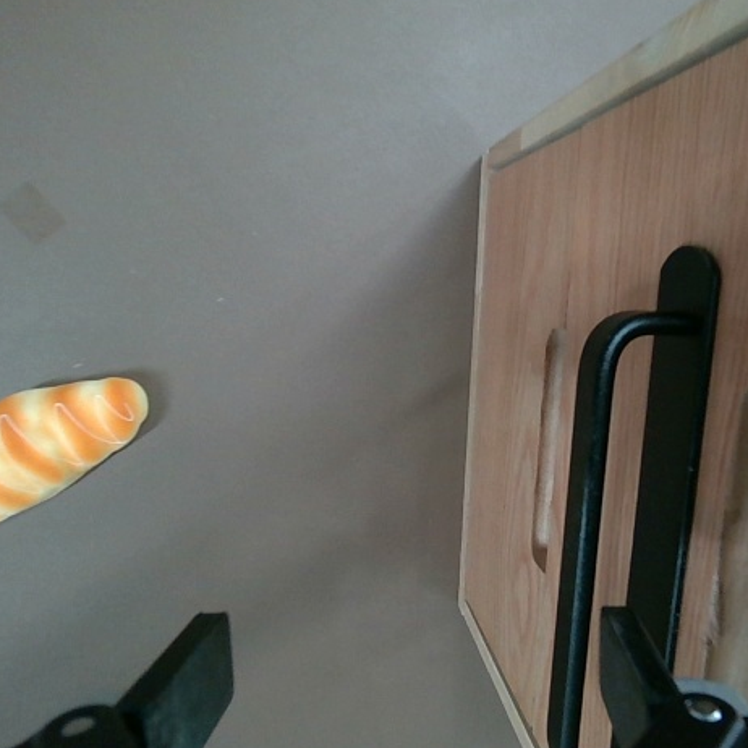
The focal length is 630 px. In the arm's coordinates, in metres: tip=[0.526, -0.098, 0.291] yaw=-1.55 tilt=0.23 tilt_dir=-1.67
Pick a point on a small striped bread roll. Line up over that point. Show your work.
Small striped bread roll: at (41, 452)
Where the gripper would land: (345, 391)
Error right in the image ≈ -0.174 m
Error up in the image ≈ -0.018 m
Image right, in the arm's axes = (cos(yaw), sin(yaw)) = (cos(-1.55), sin(-1.55)) = (0.021, -1.000)
Image up, in the arm's axes = (-sin(yaw), cos(yaw)) = (1.000, 0.021)
Move = error right · image right + error up · image up = -0.174 · (0.021, -1.000) + (-0.018) · (1.000, 0.021) = (-0.022, 0.174) m
Goal = tip + move = (0.526, -0.098) + (-0.022, 0.174) = (0.504, 0.076) m
Distance to move = √((-0.022)² + 0.174²) = 0.175 m
Already lined up (within 0.02 m)? 0.175 ≥ 0.02, so no
